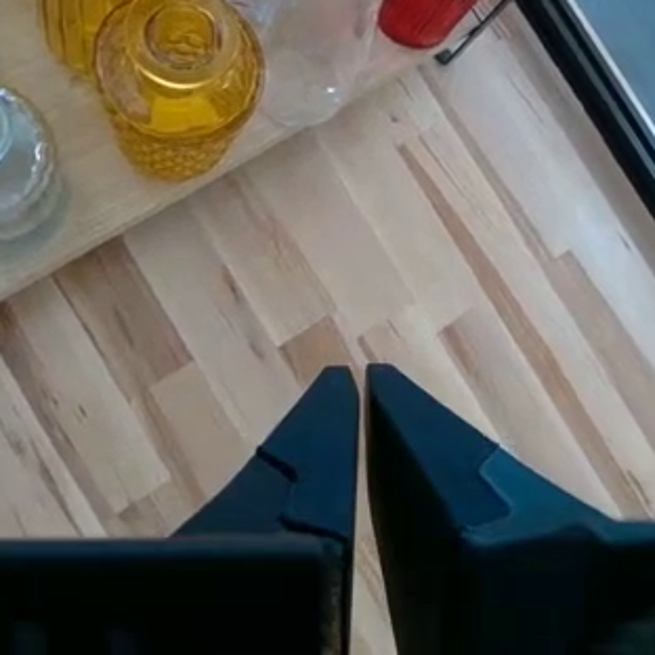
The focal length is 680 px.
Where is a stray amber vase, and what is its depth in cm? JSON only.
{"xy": [177, 49], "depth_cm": 27.0}
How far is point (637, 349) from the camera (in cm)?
45.5
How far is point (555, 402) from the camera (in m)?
0.435
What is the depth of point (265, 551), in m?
0.035
